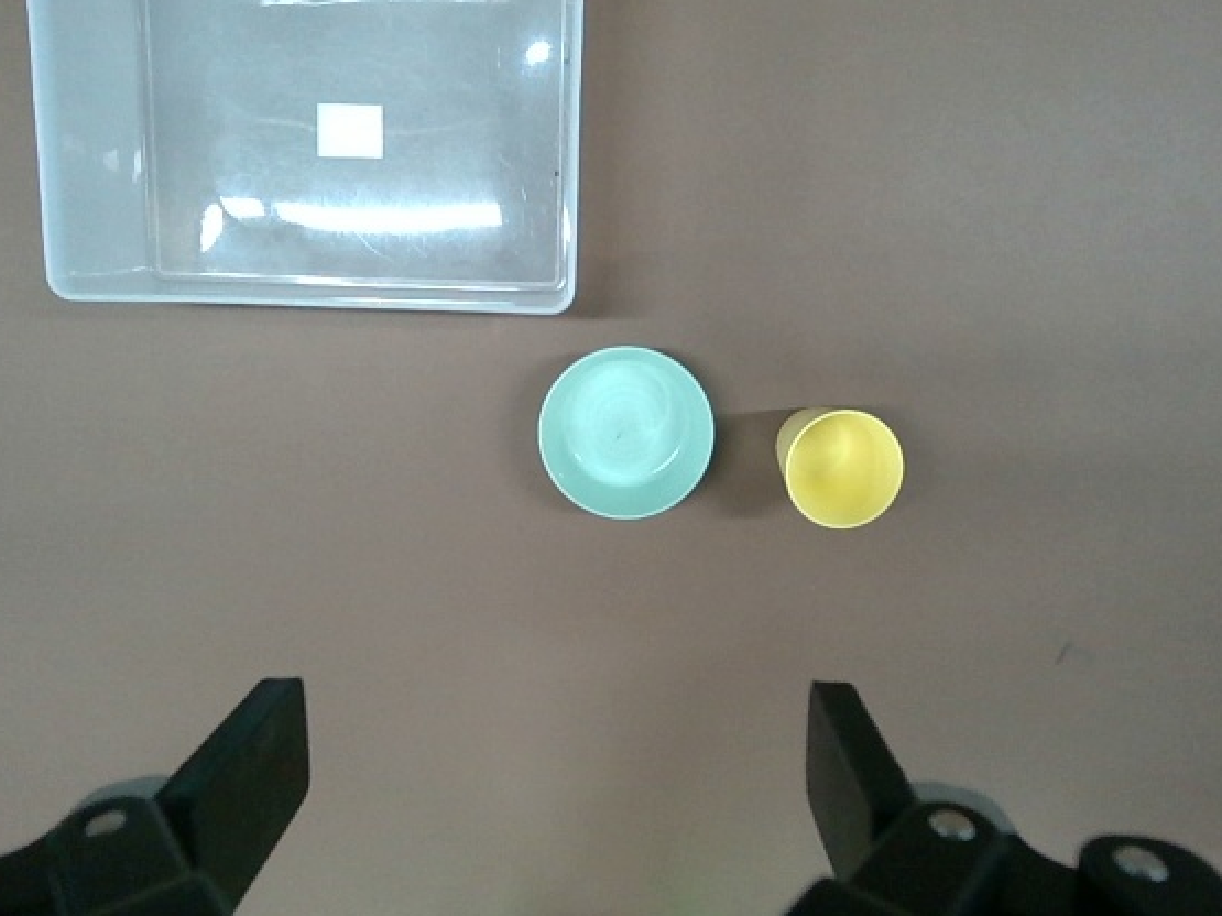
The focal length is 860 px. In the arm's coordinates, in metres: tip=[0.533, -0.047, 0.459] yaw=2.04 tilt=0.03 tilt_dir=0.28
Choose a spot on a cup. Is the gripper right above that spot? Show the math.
Cup: at (844, 472)
Going straight down, the gripper lands at: (600, 421)
Offset right in the image ≈ 0.167 m
Offset up in the image ≈ -0.032 m
Image right, in the arm's axes = (cos(yaw), sin(yaw)) = (cos(2.04), sin(2.04)) = (-0.452, 0.892)
Image up, in the arm's axes = (-sin(yaw), cos(yaw)) = (-0.892, -0.452)
Move = offset right × image right + offset up × image up = 0.167 × (-0.452, 0.892) + (-0.032) × (-0.892, -0.452) = (-0.047, 0.163) m
Target = tip + move = (0.533, -0.047) + (-0.047, 0.163) = (0.486, 0.116) m
Distance to move = √((-0.047)² + 0.163²) = 0.170 m
Lined up (within 0.02 m)? 0.170 ≥ 0.02, so no
